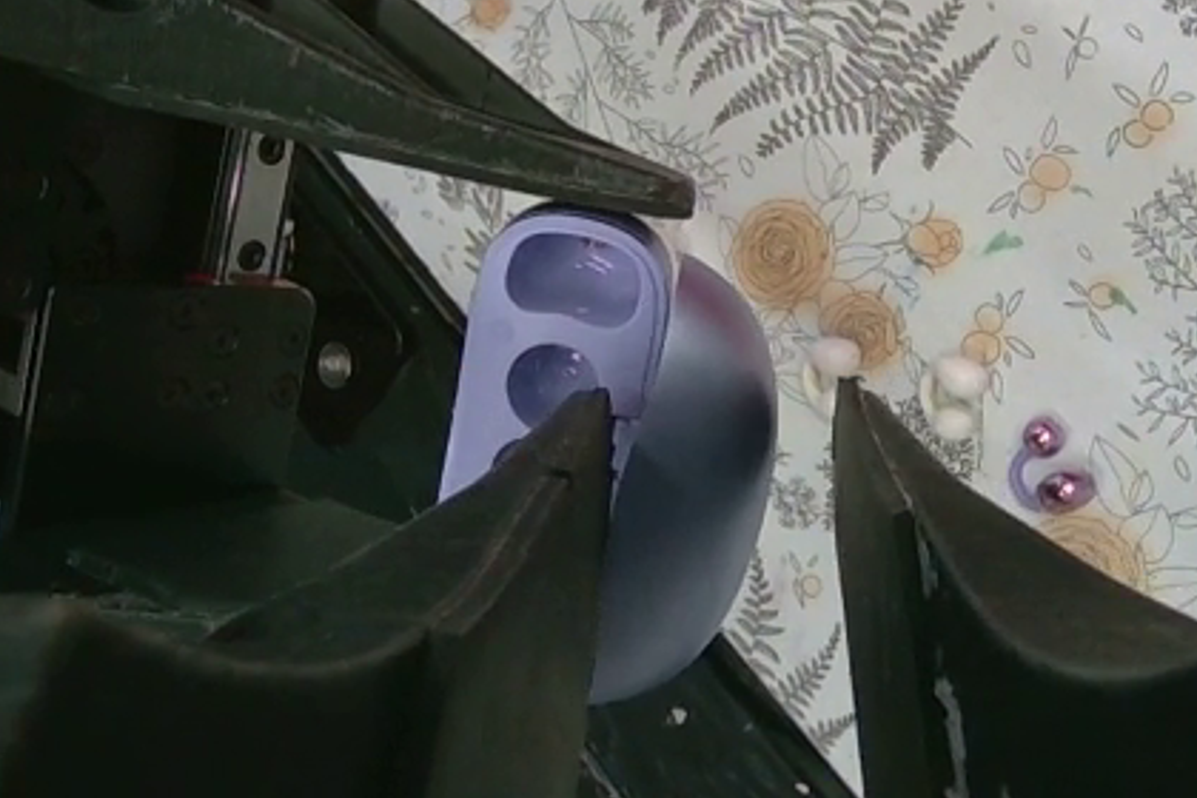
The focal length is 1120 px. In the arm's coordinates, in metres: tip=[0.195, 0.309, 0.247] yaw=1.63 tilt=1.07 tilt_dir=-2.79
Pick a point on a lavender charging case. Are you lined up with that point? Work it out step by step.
Lavender charging case: pixel (582, 300)
Where the gripper would land if lowered vertically: (789, 413)
Gap right in the image ≈ -0.020 m
Gap up in the image ≈ 0.015 m
Image right, in the arm's axes = (cos(yaw), sin(yaw)) = (cos(1.63), sin(1.63)) = (-0.059, 0.998)
Image up, in the arm's axes = (-sin(yaw), cos(yaw)) = (-0.998, -0.059)
Move = gap right × image right + gap up × image up = -0.020 × (-0.059, 0.998) + 0.015 × (-0.998, -0.059) = (-0.014, -0.021) m
Goal = tip + move = (0.195, 0.309) + (-0.014, -0.021) = (0.181, 0.288) m
Distance to move = √((-0.014)² + (-0.021)²) = 0.025 m
Lined up (within 0.02 m)? 0.025 ≥ 0.02, so no
